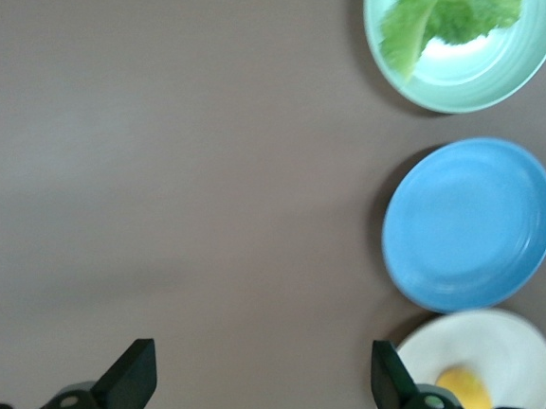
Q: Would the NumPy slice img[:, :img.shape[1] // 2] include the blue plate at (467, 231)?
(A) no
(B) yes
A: A
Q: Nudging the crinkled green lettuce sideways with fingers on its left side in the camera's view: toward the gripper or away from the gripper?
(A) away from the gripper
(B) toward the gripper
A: A
